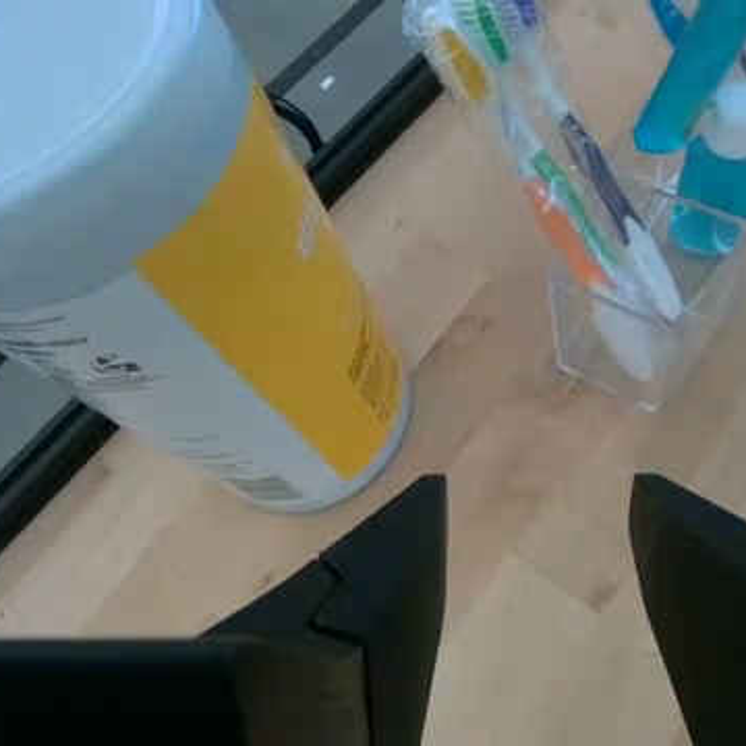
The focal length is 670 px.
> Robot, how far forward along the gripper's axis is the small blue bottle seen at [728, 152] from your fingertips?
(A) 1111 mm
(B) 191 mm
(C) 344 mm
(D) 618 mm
B
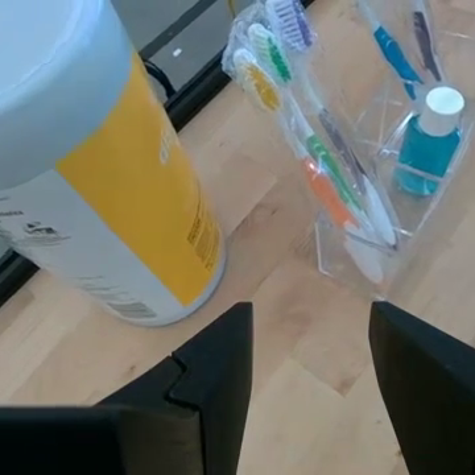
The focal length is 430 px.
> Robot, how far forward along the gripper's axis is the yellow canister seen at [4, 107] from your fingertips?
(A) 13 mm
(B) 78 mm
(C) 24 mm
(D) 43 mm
D
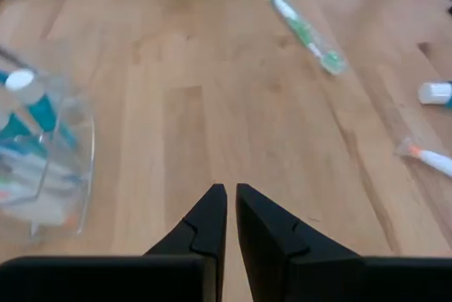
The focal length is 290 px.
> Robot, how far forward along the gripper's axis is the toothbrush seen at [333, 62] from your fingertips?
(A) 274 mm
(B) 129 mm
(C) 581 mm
A
